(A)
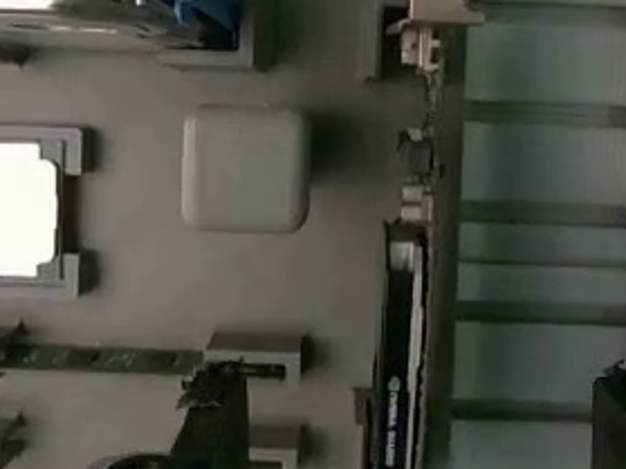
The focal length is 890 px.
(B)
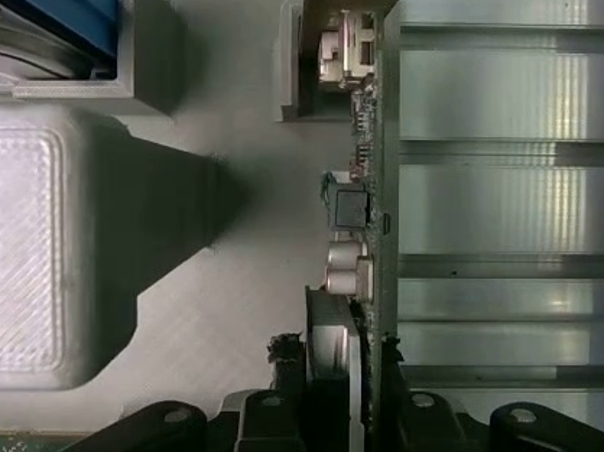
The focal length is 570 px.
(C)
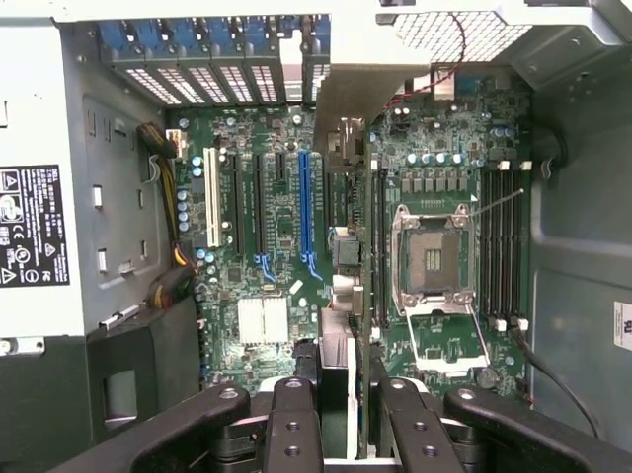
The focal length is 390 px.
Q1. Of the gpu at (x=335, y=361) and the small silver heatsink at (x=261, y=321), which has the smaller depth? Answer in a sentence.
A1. When the gpu at (x=335, y=361) and the small silver heatsink at (x=261, y=321) are compared by distance to the camera, the closer is the gpu.

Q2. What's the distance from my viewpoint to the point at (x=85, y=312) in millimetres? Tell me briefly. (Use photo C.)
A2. The point at (x=85, y=312) sits 213 mm from the camera.

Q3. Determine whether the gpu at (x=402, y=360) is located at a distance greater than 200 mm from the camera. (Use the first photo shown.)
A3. Yep.

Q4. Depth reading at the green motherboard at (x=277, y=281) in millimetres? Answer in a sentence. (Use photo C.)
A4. The range from the camera to the green motherboard at (x=277, y=281) is 355 mm.

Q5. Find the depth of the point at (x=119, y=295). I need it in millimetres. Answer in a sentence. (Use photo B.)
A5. In camera coordinates, the point at (x=119, y=295) has a depth of 63 mm.

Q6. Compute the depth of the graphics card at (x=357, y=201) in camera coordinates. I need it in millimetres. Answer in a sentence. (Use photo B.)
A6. The graphics card at (x=357, y=201) lies at roughly 129 mm from the camera.

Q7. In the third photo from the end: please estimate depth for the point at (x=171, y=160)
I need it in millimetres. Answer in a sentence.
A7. The distance between the lens and the point at (x=171, y=160) is 346 mm.

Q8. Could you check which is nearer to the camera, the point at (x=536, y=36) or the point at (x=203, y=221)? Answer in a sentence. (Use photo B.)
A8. In the comparison between the point at (x=536, y=36) and the point at (x=203, y=221), the closer to the camera is the point at (x=203, y=221).

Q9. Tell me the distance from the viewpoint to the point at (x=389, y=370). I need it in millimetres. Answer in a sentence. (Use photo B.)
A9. Seen from the camera, the point at (x=389, y=370) lies at a depth of 126 mm.

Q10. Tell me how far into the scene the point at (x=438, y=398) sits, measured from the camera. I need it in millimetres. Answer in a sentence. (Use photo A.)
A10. Measured from the camera, the point at (x=438, y=398) is 346 mm away.

